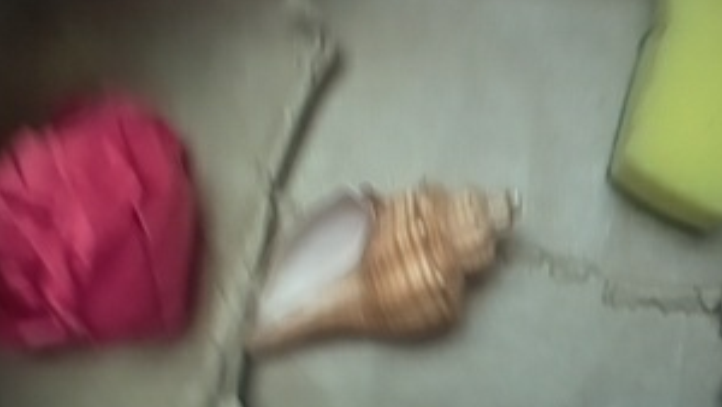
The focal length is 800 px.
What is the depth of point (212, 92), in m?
0.198
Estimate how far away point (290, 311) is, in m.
0.179
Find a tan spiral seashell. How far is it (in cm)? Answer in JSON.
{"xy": [379, 268], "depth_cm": 16.2}
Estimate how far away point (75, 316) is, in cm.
15.7
